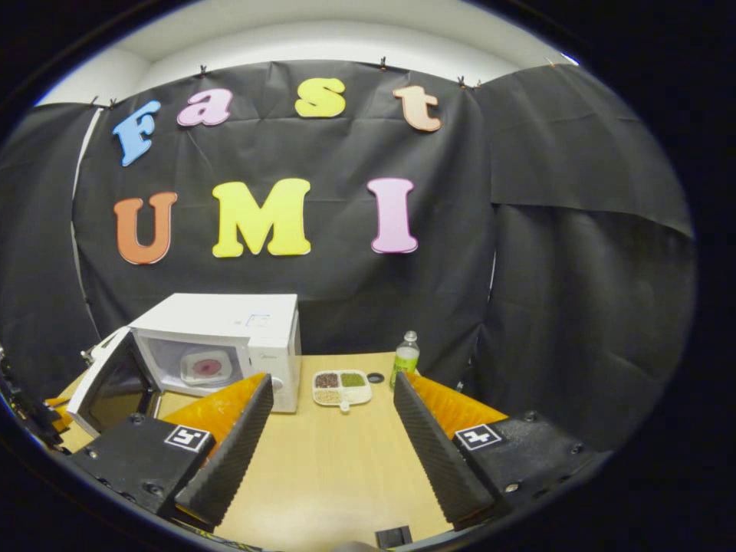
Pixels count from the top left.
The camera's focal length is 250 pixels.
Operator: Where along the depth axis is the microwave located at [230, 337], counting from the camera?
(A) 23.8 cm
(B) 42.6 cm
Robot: B
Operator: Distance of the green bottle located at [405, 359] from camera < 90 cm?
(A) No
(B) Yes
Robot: B
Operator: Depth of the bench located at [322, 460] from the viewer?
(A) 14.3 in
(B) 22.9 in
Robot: A
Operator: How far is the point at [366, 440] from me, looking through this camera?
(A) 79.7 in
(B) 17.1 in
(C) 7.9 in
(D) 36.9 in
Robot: B
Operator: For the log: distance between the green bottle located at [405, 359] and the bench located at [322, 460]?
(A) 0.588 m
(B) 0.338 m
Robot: B
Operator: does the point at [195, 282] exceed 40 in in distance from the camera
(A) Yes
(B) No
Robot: B
